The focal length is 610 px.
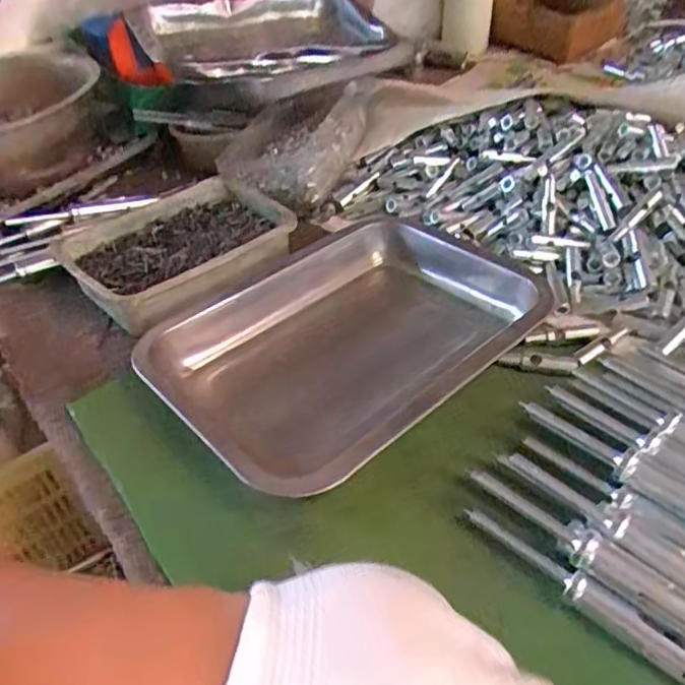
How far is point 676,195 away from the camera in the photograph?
468 millimetres

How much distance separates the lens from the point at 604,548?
284 millimetres

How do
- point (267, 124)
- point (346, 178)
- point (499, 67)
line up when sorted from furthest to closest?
point (499, 67), point (267, 124), point (346, 178)

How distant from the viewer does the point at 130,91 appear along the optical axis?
67.9 centimetres

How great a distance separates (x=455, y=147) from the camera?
0.58 meters

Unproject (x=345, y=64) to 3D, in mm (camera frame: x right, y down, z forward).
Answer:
(3, -281, 617)

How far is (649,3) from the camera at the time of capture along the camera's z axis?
938 mm

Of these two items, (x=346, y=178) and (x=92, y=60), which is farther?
(x=92, y=60)

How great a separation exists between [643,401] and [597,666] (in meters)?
0.17

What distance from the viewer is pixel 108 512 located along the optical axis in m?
0.35

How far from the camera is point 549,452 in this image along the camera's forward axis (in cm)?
35.6

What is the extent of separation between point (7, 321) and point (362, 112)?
0.42 metres

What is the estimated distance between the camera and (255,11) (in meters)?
0.68

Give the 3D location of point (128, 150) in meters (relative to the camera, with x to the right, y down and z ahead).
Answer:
(-0.236, -0.211, 0.672)

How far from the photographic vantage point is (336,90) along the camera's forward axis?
0.64 meters

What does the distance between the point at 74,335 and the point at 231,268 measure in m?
0.13

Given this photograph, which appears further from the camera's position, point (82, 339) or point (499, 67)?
point (499, 67)

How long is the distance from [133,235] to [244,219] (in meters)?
0.10

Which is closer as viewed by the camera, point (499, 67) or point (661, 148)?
point (661, 148)

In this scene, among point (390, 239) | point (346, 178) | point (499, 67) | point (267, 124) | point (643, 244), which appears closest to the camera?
point (643, 244)

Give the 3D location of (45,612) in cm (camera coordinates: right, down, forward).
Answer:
(-10.4, 9.4, 21.3)

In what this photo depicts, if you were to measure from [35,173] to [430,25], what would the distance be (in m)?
0.58

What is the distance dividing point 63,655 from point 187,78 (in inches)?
21.42
